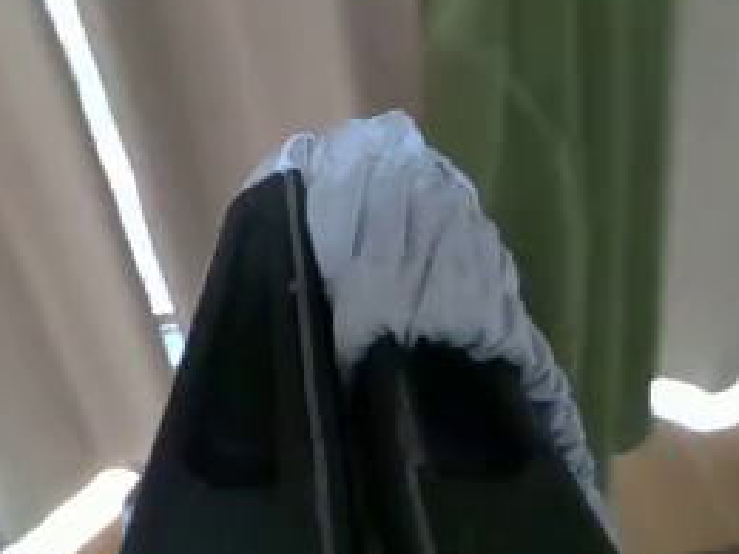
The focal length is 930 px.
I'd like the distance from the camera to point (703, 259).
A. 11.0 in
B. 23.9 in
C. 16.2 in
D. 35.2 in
D.
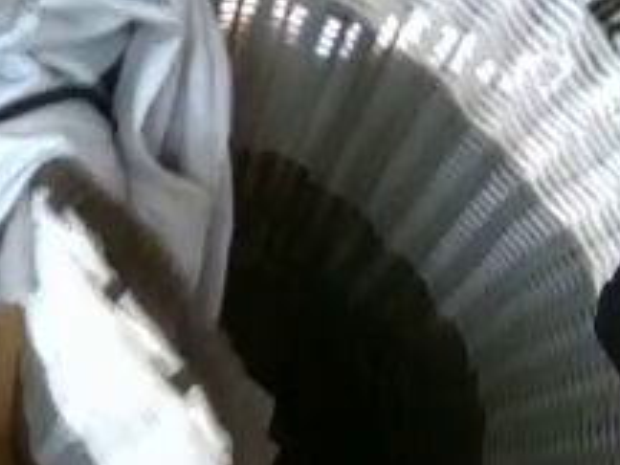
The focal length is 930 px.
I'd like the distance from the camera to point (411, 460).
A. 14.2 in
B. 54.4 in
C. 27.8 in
C.
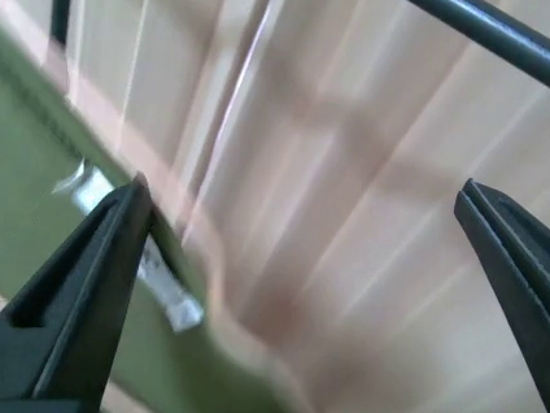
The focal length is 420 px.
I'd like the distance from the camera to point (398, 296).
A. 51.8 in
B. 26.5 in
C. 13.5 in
B.
